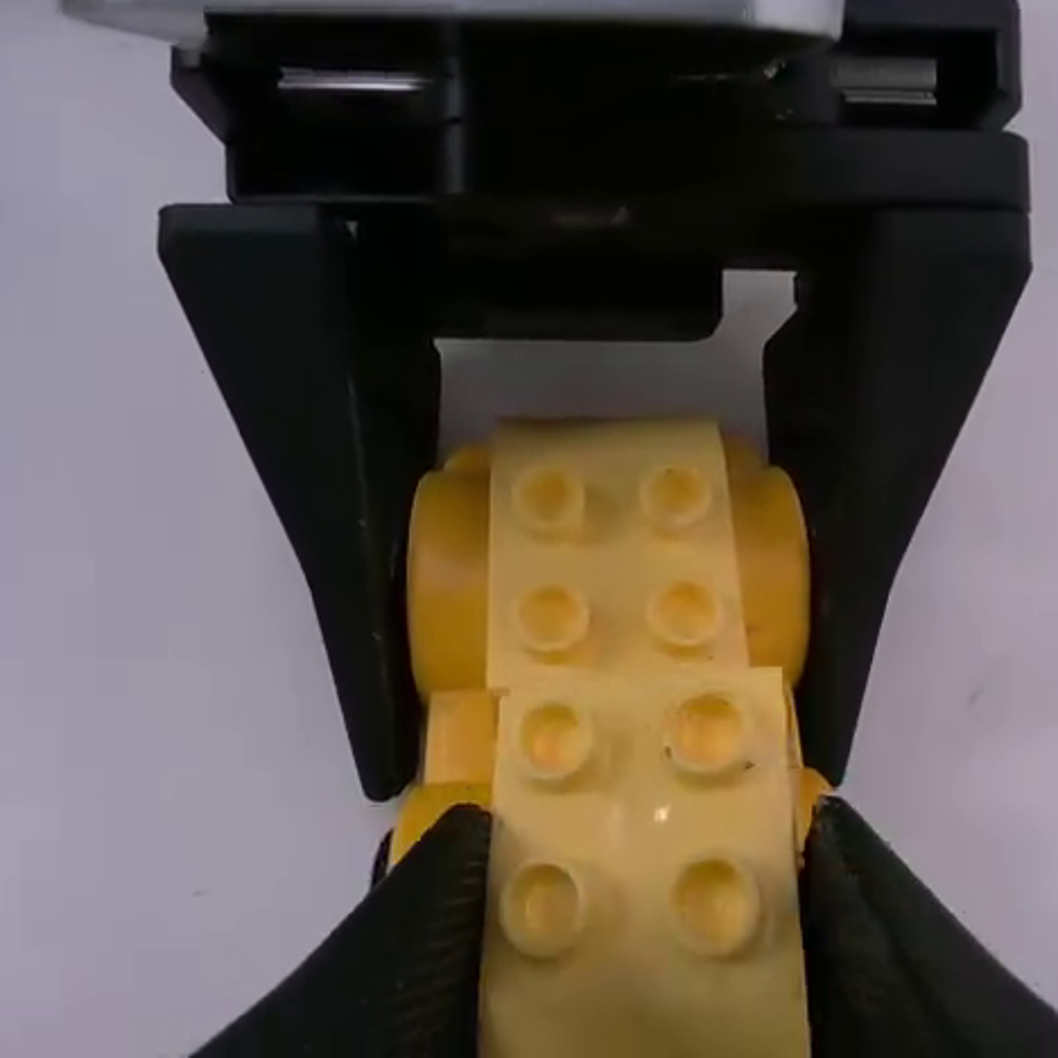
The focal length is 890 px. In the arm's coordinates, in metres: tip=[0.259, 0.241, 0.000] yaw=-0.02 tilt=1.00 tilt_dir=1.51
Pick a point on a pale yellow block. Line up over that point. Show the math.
Pale yellow block: pixel (645, 939)
Going straight down, the gripper lands at: (646, 850)
Offset right in the image ≈ -0.001 m
Offset up in the image ≈ -0.010 m
Image right, in the arm's axes = (cos(yaw), sin(yaw)) = (cos(-0.02), sin(-0.02)) = (1.000, -0.020)
Image up, in the arm's axes = (-sin(yaw), cos(yaw)) = (0.020, 1.000)
Move = offset right × image right + offset up × image up = -0.001 × (1.000, -0.020) + (-0.010) × (0.020, 1.000) = (-0.001, -0.010) m
Goal = tip + move = (0.259, 0.241) + (-0.001, -0.010) = (0.258, 0.231) m
Length of the move = √((-0.001)² + (-0.010)²) = 0.010 m
Lined up already (within 0.02 m)? 0.010 < 0.02, so yes
